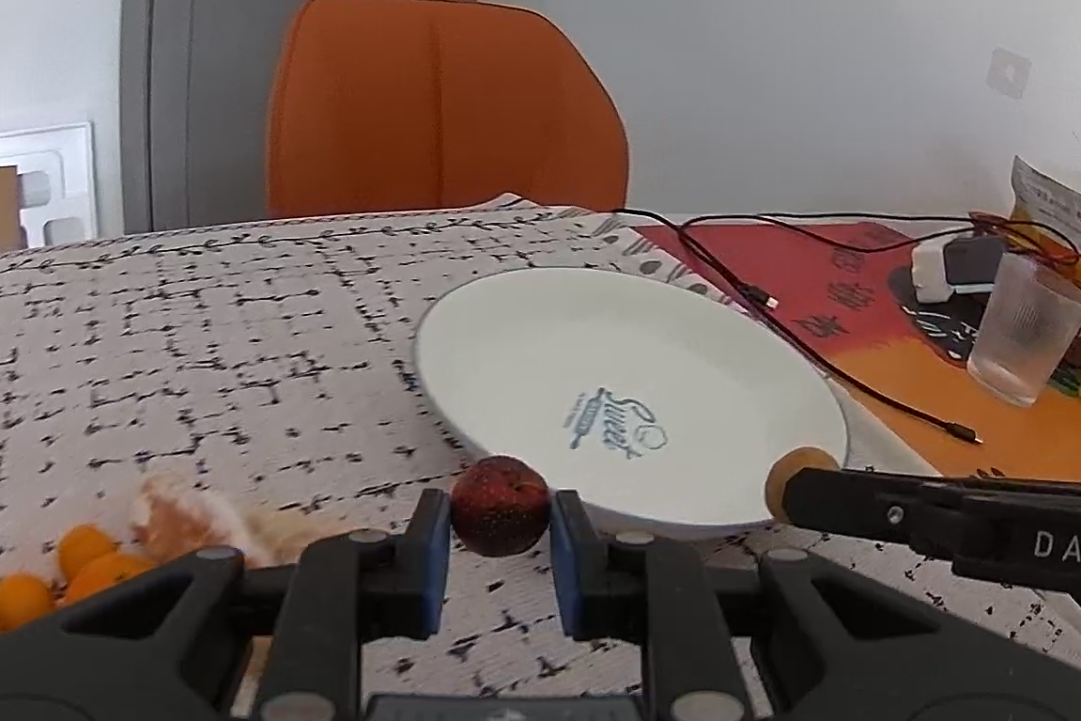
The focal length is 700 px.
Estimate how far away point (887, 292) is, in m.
0.602
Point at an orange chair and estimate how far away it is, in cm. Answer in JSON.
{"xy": [441, 109], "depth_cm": 82.0}
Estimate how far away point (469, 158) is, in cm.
85.1
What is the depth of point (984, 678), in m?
0.055
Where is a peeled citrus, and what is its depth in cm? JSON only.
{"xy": [202, 527], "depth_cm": 19.6}
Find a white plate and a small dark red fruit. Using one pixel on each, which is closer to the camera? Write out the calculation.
White plate: pixel (662, 363), depth ≈ 38.1 cm
Small dark red fruit: pixel (500, 506), depth ≈ 14.3 cm
Comparison: 14.3 < 38.1
Closer to the camera: small dark red fruit
